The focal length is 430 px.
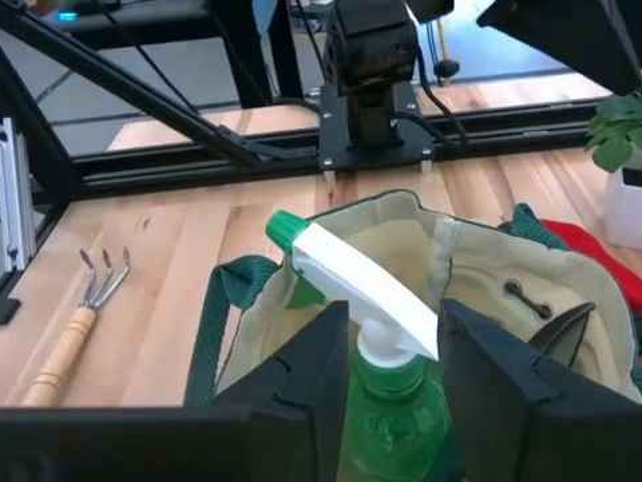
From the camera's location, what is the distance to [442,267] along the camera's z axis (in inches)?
8.50

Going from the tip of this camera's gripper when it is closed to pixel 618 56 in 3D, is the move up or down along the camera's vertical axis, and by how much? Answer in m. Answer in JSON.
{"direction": "up", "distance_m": 0.103}

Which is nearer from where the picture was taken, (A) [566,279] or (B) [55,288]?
(A) [566,279]

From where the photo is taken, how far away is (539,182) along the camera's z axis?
0.429 m

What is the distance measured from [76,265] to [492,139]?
44.7cm

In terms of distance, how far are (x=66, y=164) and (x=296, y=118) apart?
274 mm

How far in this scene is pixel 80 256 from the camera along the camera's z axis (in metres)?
0.447

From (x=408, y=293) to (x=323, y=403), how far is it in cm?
10.5

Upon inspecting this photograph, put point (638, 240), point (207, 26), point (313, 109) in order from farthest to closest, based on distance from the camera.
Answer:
point (207, 26), point (313, 109), point (638, 240)

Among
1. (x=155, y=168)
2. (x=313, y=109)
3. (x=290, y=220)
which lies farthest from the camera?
(x=313, y=109)

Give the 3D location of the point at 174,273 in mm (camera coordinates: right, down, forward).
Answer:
(-133, 30, 409)

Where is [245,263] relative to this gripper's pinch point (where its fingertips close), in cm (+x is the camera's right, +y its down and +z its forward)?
(-5.2, -0.9, 8.5)

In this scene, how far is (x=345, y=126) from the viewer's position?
0.512 m

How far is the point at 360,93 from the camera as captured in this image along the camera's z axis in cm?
43.5

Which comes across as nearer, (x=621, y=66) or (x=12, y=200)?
(x=621, y=66)

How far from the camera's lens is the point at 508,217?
15.71 inches

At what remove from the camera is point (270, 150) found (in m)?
0.490

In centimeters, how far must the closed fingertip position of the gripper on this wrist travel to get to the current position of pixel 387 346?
7.1

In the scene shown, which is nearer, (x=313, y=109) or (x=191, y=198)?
(x=191, y=198)

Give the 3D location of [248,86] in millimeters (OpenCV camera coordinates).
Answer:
(-154, -331, 945)

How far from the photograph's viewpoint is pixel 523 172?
0.445 metres

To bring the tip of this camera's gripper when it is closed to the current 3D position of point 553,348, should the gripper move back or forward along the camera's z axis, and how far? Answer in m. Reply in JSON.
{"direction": "forward", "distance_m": 0.063}

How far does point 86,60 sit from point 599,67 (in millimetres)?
420

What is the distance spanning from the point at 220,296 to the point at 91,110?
9.783 feet

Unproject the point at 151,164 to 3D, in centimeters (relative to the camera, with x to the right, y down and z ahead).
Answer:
(-20.1, -9.2, 53.6)

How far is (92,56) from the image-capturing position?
1.371 ft

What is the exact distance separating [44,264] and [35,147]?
0.418ft
